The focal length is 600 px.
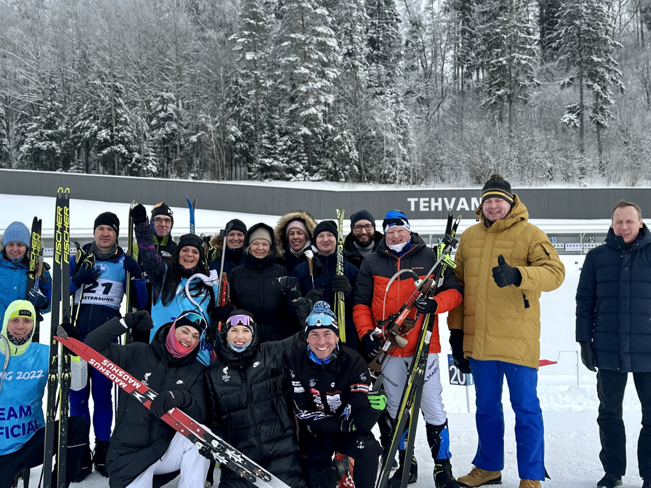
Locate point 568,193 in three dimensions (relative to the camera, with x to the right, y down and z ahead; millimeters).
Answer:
(7581, -1576, 18970)

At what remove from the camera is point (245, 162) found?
34.0m

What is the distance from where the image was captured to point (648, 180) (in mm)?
31980

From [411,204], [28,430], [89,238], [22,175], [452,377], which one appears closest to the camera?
[28,430]

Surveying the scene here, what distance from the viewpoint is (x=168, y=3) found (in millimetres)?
40711

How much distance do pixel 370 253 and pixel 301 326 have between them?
2.48ft

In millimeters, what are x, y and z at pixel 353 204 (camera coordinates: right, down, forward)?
(863, -1201, 18389)

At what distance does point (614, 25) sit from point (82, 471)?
4343 centimetres

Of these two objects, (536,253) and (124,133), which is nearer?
(536,253)

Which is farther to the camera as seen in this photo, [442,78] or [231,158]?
[442,78]

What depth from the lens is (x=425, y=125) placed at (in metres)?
36.6

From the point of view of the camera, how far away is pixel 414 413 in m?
3.68

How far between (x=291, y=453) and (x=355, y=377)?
0.54 m

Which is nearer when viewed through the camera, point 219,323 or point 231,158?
point 219,323

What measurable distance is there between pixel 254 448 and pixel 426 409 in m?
1.16

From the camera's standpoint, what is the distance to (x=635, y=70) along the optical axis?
39.6 meters

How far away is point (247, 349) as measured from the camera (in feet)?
10.8

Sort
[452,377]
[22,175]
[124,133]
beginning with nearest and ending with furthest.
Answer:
[452,377] → [22,175] → [124,133]

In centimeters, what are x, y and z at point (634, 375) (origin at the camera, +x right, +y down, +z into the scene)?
(191, 81, 374)

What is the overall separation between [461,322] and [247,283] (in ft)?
4.79

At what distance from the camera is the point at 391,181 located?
110ft

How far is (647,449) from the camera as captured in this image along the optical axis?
3.69 m

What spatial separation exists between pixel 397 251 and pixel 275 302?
2.92ft
